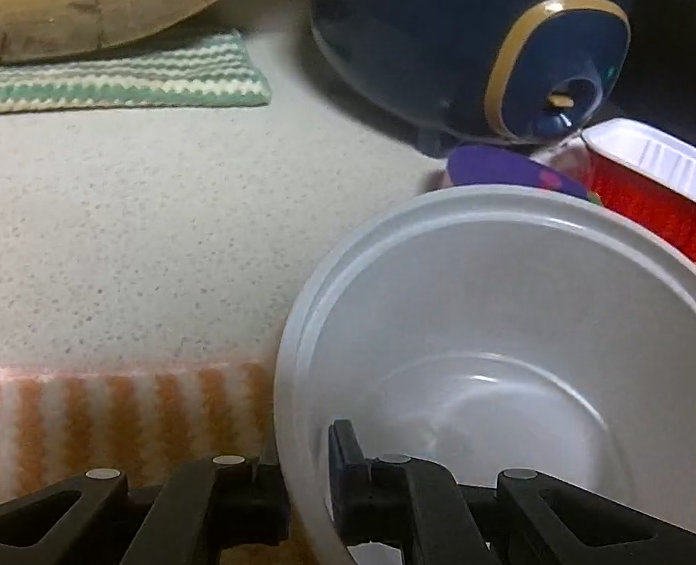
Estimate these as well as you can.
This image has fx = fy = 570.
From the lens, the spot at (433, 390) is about eighteen centimetres away.
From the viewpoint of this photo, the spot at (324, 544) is ten centimetres away.
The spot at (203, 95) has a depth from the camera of thirty-five centimetres.
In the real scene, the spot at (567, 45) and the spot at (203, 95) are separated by twenty-three centimetres, point to point.
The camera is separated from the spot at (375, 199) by thirty-three centimetres.
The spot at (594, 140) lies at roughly thirty-six centimetres from the camera.
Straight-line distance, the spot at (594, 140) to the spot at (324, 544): thirty-four centimetres.
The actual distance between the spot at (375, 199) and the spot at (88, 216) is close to sixteen centimetres.
